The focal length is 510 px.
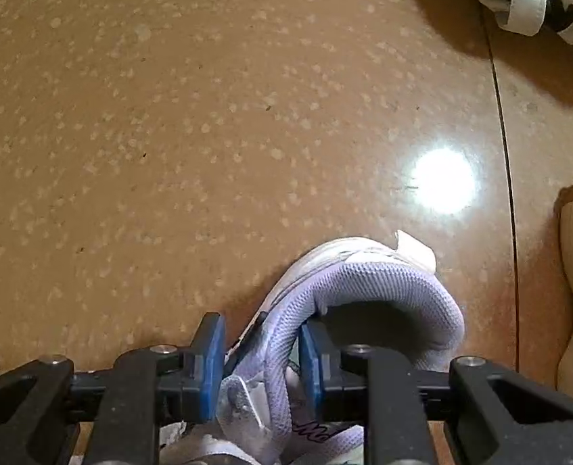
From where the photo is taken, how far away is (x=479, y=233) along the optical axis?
0.235 metres

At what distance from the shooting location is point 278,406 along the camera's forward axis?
0.136 metres

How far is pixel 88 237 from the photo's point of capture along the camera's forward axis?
21.0 cm

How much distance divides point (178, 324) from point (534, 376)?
17.8 cm

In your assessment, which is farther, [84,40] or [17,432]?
[84,40]

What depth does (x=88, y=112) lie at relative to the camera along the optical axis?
0.705 ft

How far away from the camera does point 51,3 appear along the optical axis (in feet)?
0.712

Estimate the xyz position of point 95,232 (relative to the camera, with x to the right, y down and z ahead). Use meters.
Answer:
(-0.083, 0.001, 0.210)

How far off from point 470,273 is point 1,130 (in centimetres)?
23.4

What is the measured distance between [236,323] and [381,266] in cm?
9.2

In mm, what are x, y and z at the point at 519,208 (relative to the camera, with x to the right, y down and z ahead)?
(119, -11, 239)

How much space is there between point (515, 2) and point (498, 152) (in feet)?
0.253

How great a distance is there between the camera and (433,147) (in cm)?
23.7

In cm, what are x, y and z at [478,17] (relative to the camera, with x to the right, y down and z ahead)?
(10.9, -11.8, 25.0)

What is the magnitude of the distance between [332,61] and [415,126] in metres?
0.051

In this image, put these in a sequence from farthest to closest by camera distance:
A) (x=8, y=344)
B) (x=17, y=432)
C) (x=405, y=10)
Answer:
1. (x=405, y=10)
2. (x=8, y=344)
3. (x=17, y=432)

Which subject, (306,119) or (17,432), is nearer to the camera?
(17,432)

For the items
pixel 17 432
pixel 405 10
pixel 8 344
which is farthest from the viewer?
pixel 405 10

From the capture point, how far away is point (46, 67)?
21.4cm

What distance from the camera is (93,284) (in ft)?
0.682

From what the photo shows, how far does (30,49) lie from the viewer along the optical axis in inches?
8.41

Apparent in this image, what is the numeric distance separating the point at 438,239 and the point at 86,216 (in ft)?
0.528

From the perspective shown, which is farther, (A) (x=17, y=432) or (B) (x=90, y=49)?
(B) (x=90, y=49)
